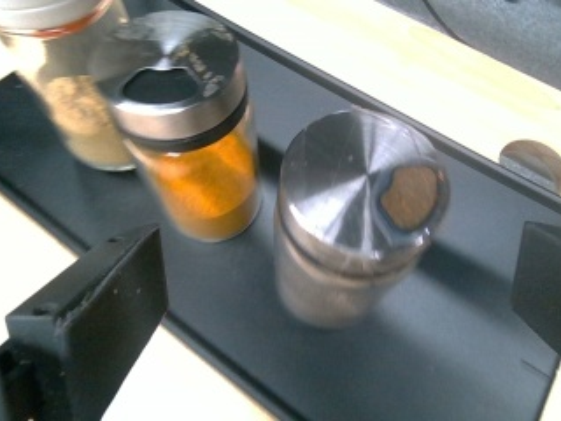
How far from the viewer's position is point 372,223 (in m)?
0.11

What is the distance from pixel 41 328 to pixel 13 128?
0.894ft

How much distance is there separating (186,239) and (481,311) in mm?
177

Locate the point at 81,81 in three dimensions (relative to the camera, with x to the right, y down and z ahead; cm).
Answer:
(-9.8, -6.4, 19.4)

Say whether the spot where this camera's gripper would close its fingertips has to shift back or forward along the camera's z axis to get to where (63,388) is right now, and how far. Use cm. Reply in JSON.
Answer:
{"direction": "back", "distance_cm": 5.2}

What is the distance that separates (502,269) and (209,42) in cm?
20.3

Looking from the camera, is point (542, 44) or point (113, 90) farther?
point (542, 44)

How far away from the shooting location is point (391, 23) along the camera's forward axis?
1.117ft

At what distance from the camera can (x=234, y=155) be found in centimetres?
17.1

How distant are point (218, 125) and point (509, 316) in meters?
0.19

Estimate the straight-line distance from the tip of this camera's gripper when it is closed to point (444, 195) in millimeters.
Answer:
40

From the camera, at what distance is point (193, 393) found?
0.20 m

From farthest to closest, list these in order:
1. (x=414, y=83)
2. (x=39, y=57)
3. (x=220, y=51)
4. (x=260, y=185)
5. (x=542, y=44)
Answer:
(x=542, y=44) → (x=414, y=83) → (x=260, y=185) → (x=39, y=57) → (x=220, y=51)

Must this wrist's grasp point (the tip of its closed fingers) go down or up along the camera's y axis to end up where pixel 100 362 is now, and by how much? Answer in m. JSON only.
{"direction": "down", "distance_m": 0.020}

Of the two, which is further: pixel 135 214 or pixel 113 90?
pixel 135 214

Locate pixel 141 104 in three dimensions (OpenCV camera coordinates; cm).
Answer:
(-4.9, -3.8, 13.8)

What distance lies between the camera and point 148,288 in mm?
83

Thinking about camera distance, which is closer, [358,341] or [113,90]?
[113,90]

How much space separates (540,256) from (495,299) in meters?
0.15

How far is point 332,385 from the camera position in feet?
0.65

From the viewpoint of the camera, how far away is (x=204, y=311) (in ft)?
0.71

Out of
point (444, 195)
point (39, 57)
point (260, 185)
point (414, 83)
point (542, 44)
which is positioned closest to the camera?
point (444, 195)

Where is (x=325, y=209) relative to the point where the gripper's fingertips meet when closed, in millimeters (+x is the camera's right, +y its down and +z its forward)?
(-2, -7, 5)

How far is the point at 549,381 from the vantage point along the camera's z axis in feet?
0.63

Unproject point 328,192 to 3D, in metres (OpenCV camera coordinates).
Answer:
(0.015, -0.006, 0.119)

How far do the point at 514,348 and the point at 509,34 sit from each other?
1670 mm

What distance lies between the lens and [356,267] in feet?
0.38
